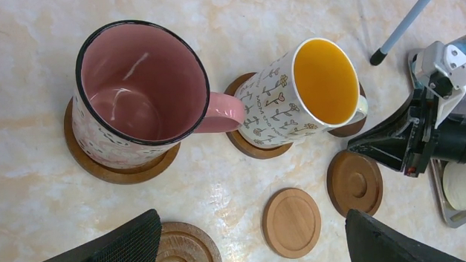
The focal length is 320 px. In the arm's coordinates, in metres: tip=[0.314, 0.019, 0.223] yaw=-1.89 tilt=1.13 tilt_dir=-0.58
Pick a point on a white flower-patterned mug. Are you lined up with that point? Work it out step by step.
White flower-patterned mug: at (299, 107)
Going straight down, the gripper lands at: (154, 229)
Error right in the image ≈ 0.092 m
Error up in the image ≈ 0.105 m
Image right, in the arm's axes = (cos(yaw), sin(yaw)) = (cos(-1.89), sin(-1.89)) = (-0.314, -0.949)
Image up, in the arm's axes = (-sin(yaw), cos(yaw)) = (0.949, -0.314)
Move = error right · image right + error up · image up = 0.092 · (-0.314, -0.949) + 0.105 · (0.949, -0.314) = (0.071, -0.120) m
New position = tip + move = (0.314, 0.019) + (0.071, -0.120) = (0.385, -0.101) m
Length of the move = √(0.071² + (-0.120)²) = 0.139 m
Lined up (within 0.02 m)? 0.139 ≥ 0.02, so no
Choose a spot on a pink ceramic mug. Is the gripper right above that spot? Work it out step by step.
Pink ceramic mug: at (146, 102)
Going straight down, the gripper lands at: (154, 229)
Error right in the image ≈ -0.023 m
Error up in the image ≈ 0.123 m
Image right, in the arm's axes = (cos(yaw), sin(yaw)) = (cos(-1.89), sin(-1.89)) = (-0.314, -0.949)
Image up, in the arm's axes = (-sin(yaw), cos(yaw)) = (0.949, -0.314)
Move = error right · image right + error up · image up = -0.023 · (-0.314, -0.949) + 0.123 · (0.949, -0.314) = (0.124, -0.017) m
New position = tip + move = (0.314, 0.019) + (0.124, -0.017) = (0.438, 0.002) m
Length of the move = √(0.124² + (-0.017)²) = 0.125 m
Lined up (within 0.02 m)? 0.125 ≥ 0.02, so no
